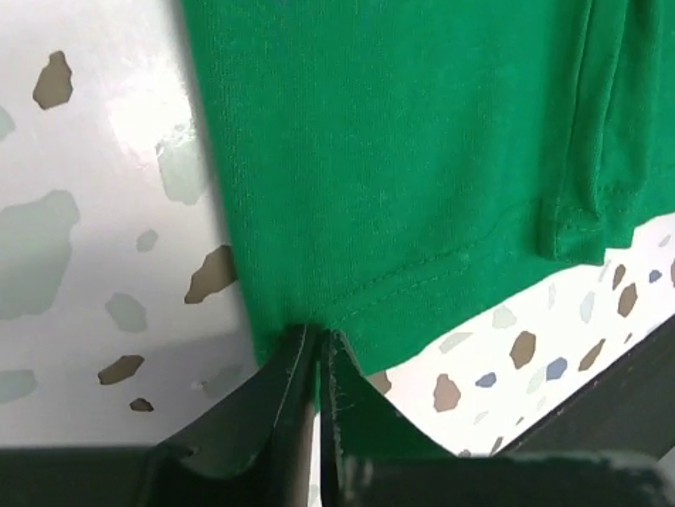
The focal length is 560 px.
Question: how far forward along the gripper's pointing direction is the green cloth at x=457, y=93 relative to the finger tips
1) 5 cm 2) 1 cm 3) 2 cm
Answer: 1

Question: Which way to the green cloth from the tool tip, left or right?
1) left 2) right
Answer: 2

